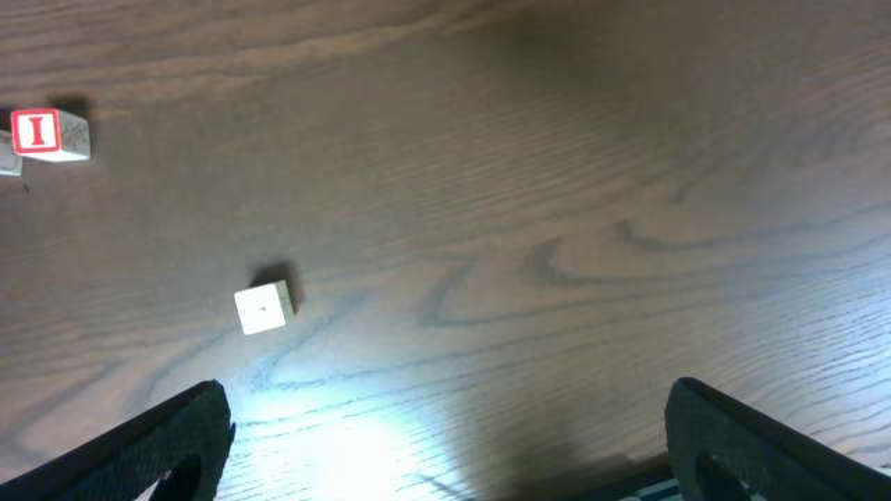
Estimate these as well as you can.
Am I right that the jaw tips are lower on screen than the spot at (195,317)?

Yes.

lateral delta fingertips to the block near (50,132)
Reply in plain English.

269 mm left or so.

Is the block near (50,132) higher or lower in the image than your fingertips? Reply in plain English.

The block near (50,132) is higher in the image.

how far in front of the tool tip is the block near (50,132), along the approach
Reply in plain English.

237 mm in the pointing direction.

